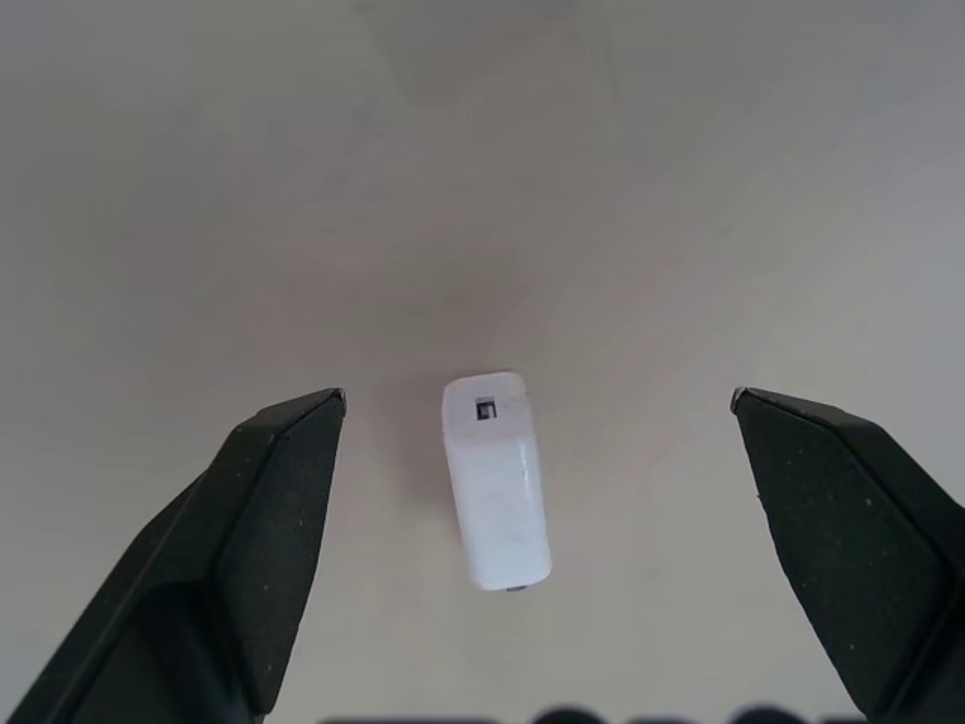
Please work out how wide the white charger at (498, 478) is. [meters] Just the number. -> 0.021
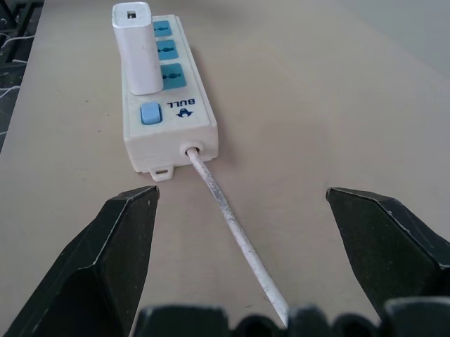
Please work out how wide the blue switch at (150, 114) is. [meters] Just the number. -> 0.013
